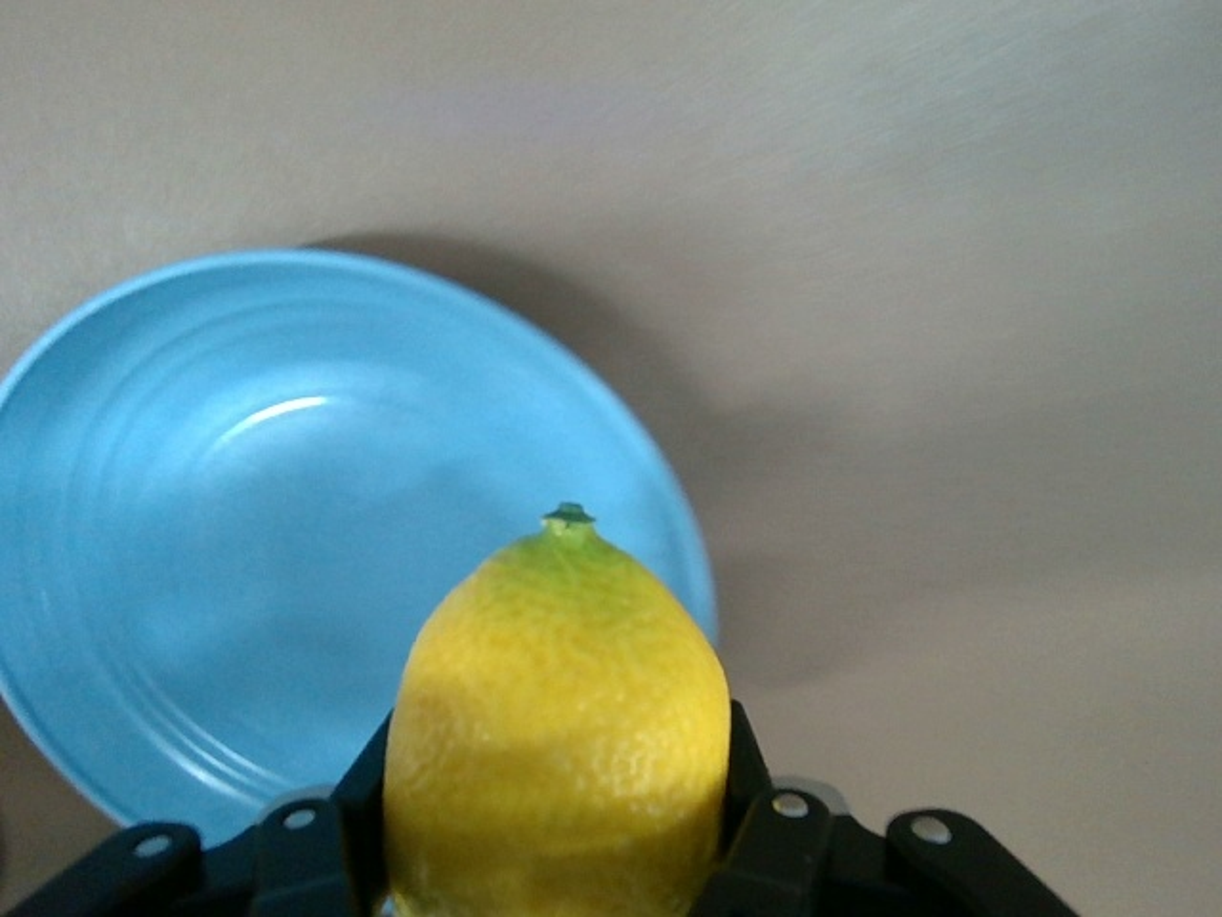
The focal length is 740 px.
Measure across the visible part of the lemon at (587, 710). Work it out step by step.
Real size ≈ 5.8 cm
Edge pixels: (394, 710), (728, 710)
Size in the image = 728 − 394 = 334 px
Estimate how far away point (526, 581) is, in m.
0.129
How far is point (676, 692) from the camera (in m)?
0.122
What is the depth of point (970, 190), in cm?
17.9
